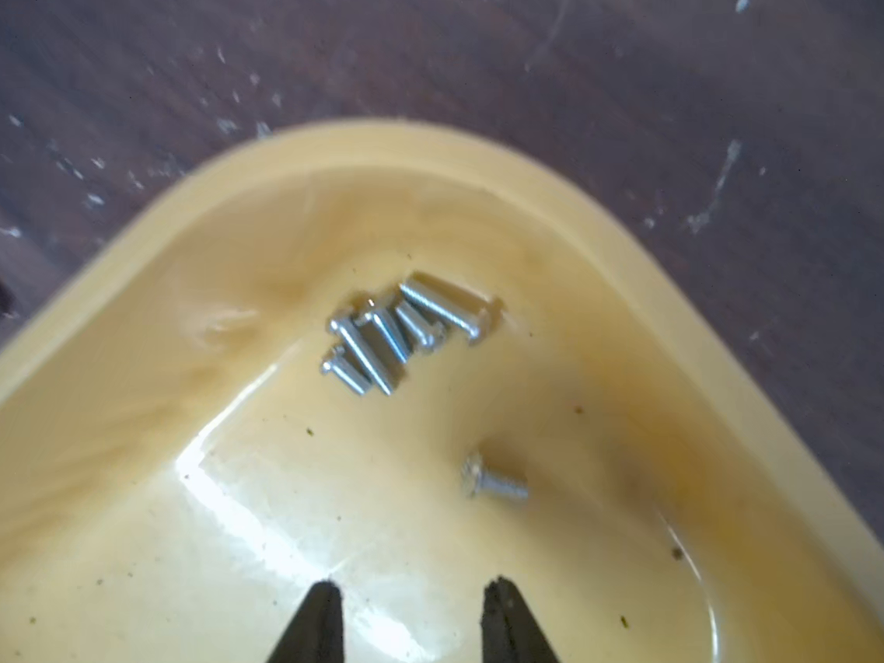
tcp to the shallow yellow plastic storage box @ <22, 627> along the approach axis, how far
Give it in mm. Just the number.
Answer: 39
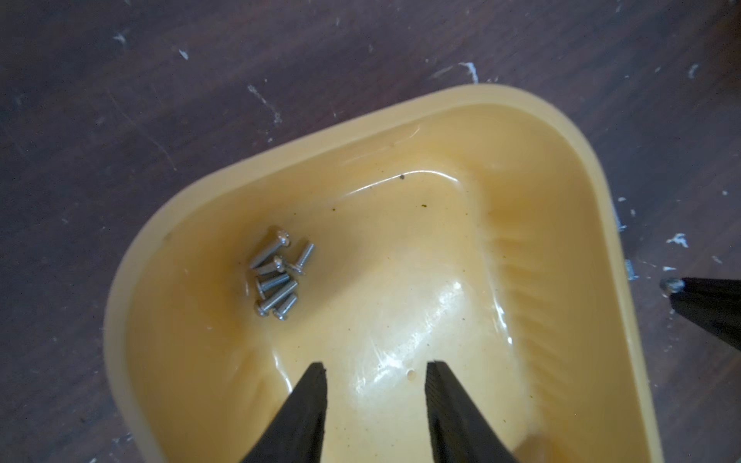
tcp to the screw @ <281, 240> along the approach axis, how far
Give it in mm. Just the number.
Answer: 54
